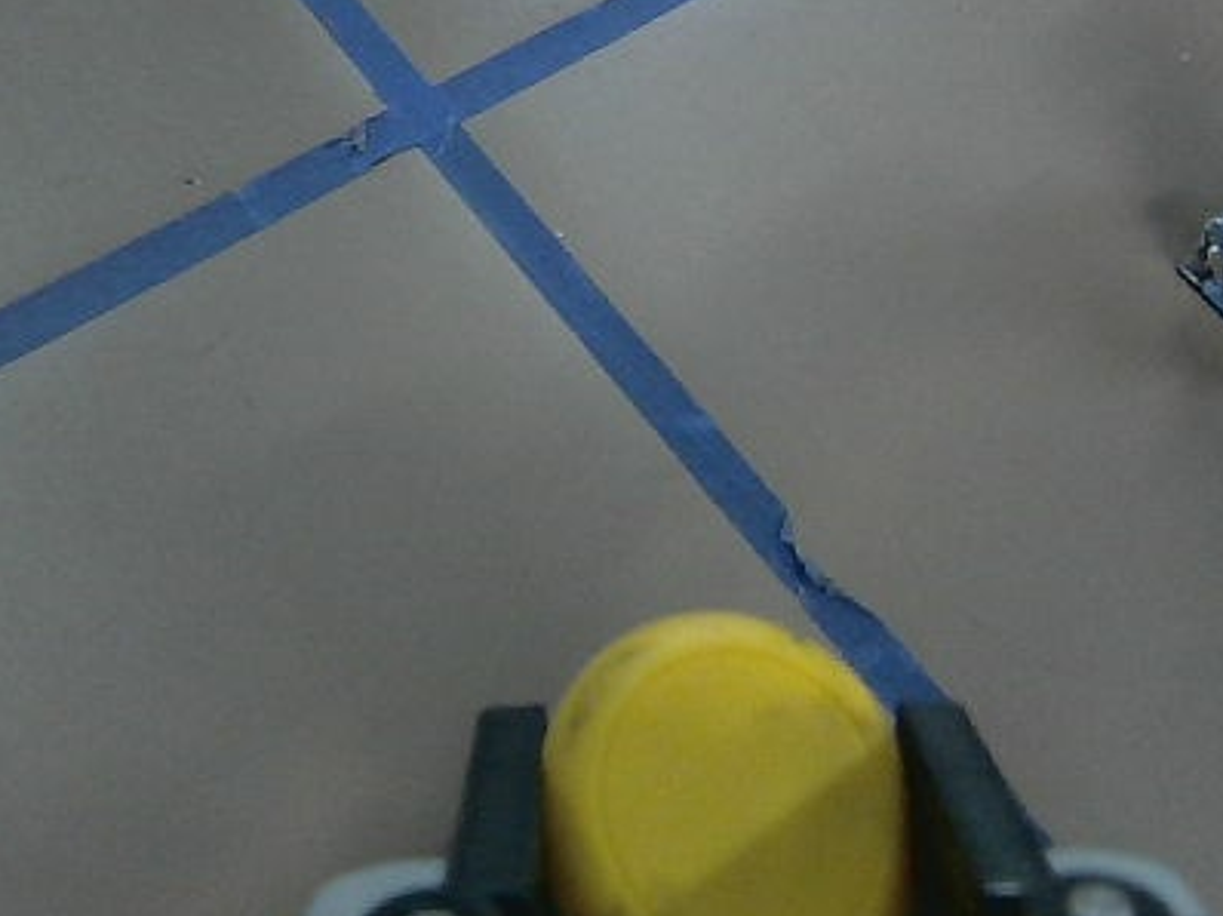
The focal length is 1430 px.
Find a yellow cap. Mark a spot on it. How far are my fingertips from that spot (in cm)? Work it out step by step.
Where the fingertips would meet: pixel (719, 797), depth ≈ 16.0 cm
Yellow cap: pixel (726, 828), depth ≈ 13.1 cm
Ahead = object depth - fingertip depth = 13.1 - 16.0 = -2.9 cm
Right of the fingertips ≈ -0.2 cm
Down from the fingertips ≈ -0.8 cm
Distance = √(ahead² + right² + down²) = √((-2.9)² + (-0.2)² + (-0.8)²) = 3.0 cm
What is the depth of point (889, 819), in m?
0.13
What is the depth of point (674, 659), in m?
0.14
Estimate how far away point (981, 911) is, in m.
0.11
